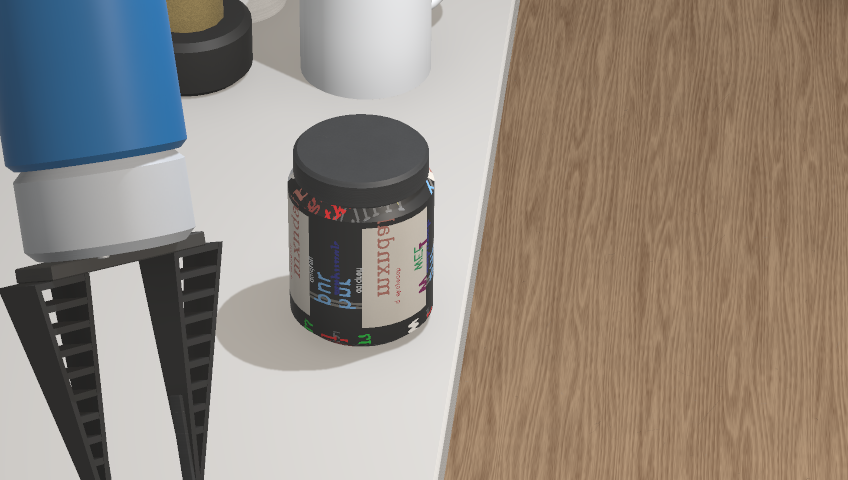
A straight line from the spot at [317, 229] to the jar at [361, 230] would be two centimetres long.
The depth of the jar at [361, 230] is one hundred thirty-seven centimetres.
Between the spot at [177, 59] and the spot at [229, 457], the object deeper in the scene is the spot at [177, 59].
